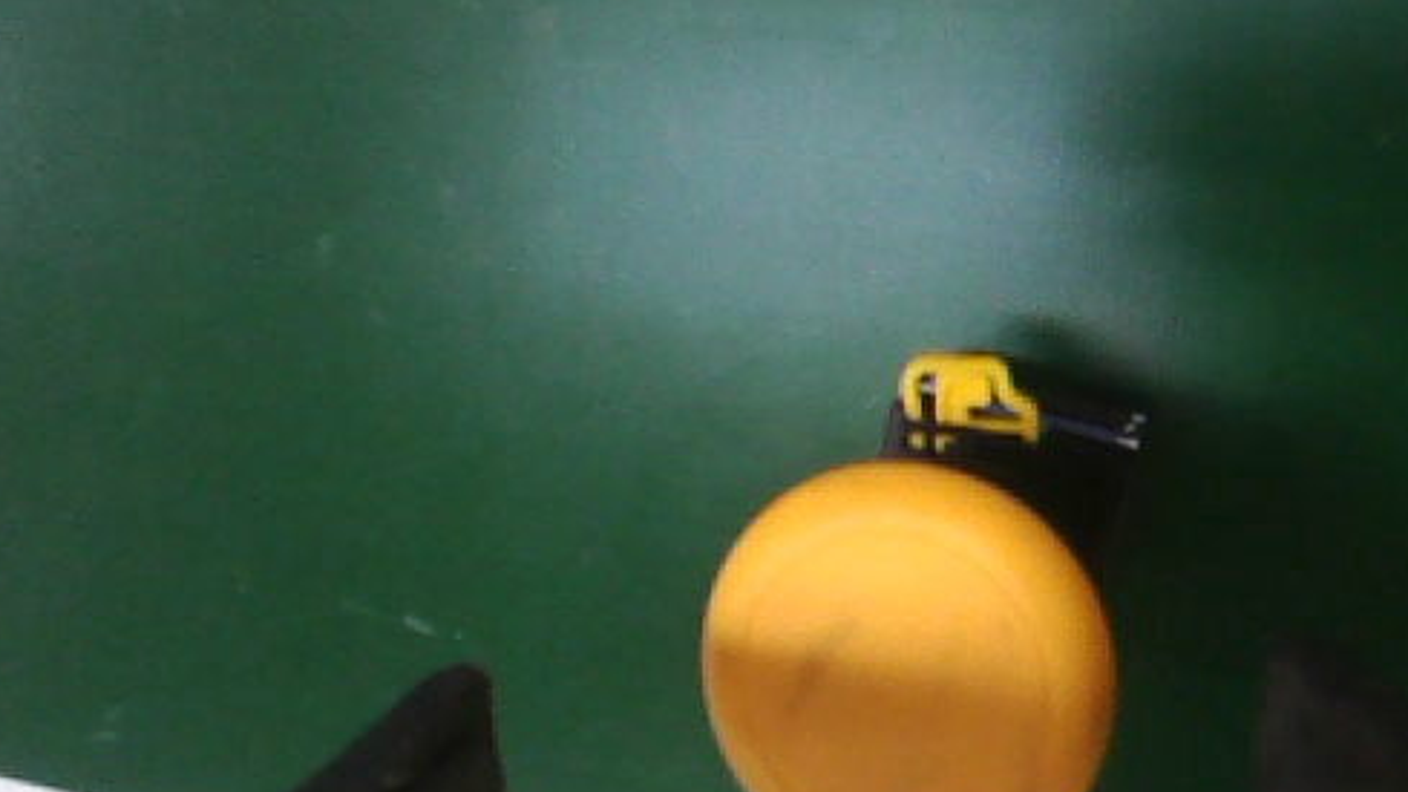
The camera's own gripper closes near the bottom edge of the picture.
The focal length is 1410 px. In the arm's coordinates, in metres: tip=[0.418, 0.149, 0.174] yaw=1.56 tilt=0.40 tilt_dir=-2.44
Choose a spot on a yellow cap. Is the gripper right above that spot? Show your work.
Yellow cap: pixel (911, 684)
Spot straight below the gripper: (936, 722)
Error right in the image ≈ -0.002 m
Error up in the image ≈ 0.003 m
Image right, in the arm's axes = (cos(yaw), sin(yaw)) = (cos(1.56), sin(1.56)) = (0.011, 1.000)
Image up, in the arm's axes = (-sin(yaw), cos(yaw)) = (-1.000, 0.011)
Move = error right × image right + error up × image up = -0.002 × (0.011, 1.000) + 0.003 × (-1.000, 0.011) = (-0.003, -0.002) m
Target = tip + move = (0.418, 0.149) + (-0.003, -0.002) = (0.415, 0.147) m
Length of the move = √((-0.003)² + (-0.002)²) = 0.004 m
Lined up (within 0.02 m)? 0.004 < 0.02, so yes
